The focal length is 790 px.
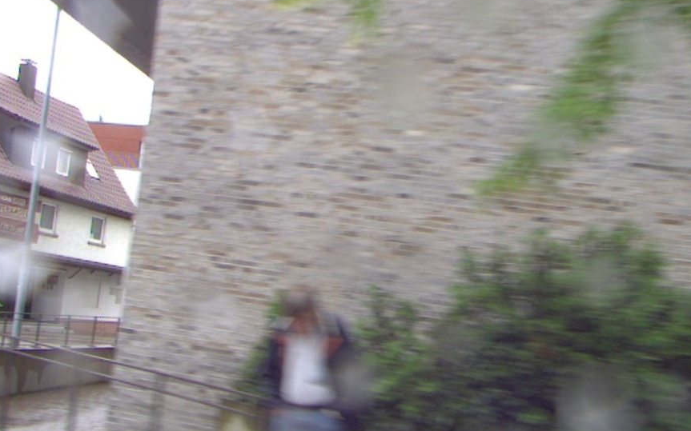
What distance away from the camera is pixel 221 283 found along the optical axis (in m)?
8.51

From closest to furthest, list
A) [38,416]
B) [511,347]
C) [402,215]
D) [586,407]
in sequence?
[586,407] < [511,347] < [402,215] < [38,416]

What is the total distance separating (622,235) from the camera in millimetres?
7831

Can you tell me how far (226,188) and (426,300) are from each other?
95.4 inches

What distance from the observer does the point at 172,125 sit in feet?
28.9

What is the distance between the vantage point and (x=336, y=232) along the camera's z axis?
8347 mm

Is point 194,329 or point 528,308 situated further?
point 194,329

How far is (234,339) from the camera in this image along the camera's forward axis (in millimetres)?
8401

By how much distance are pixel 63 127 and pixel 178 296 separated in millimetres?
33122

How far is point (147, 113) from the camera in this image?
345 inches

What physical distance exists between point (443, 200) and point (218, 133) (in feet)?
8.24

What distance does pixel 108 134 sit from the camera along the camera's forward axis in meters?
50.2

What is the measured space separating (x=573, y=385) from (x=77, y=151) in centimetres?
3404

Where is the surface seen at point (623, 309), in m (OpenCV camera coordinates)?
(2.11, 0.67, 5.86)

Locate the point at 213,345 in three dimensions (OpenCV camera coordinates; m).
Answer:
(-1.41, 1.34, 8.42)

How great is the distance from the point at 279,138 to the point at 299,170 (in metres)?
0.39

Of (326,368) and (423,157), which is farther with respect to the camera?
(423,157)

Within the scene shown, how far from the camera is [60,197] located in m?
34.0

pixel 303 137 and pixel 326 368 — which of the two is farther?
pixel 303 137

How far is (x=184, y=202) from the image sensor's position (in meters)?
8.71

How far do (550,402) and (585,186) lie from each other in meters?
3.41

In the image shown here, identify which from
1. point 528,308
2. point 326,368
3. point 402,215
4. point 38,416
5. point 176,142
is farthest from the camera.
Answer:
point 38,416

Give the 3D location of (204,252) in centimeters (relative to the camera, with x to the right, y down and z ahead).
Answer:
(-150, 39, 858)
